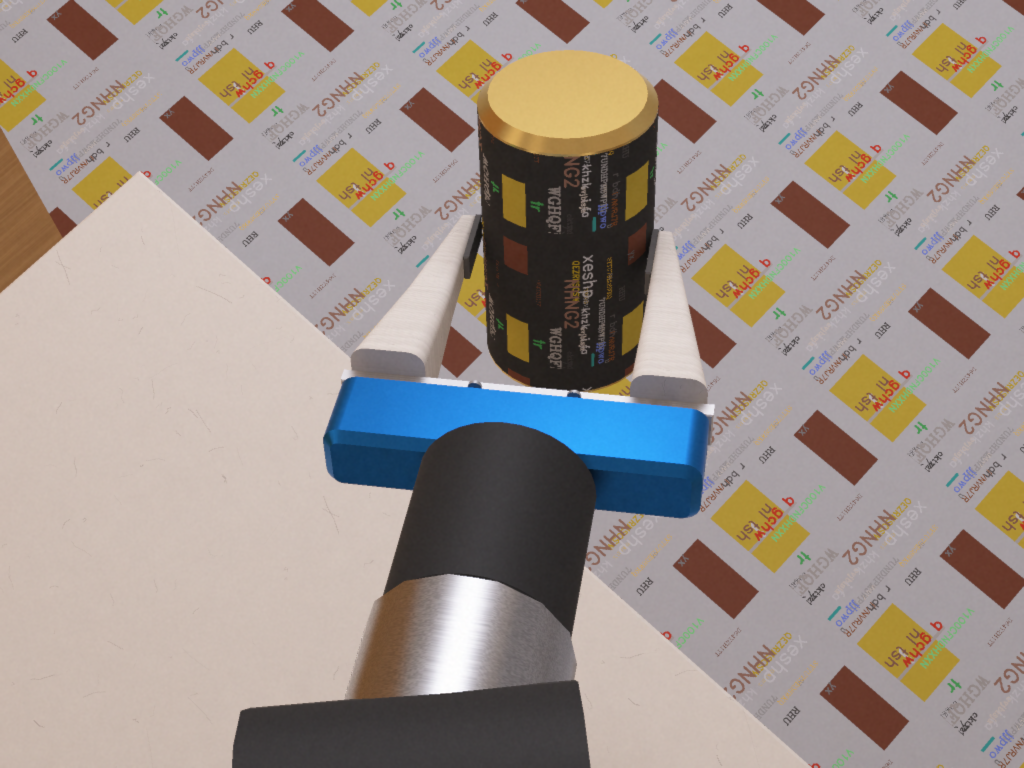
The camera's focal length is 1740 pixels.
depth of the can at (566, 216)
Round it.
2ft
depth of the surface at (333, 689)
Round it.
3ft
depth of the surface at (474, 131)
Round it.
6ft
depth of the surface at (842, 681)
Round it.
5ft
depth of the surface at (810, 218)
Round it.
6ft
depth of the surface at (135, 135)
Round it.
6ft
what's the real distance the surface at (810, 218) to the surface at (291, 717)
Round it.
5ft
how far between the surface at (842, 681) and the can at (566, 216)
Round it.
4ft
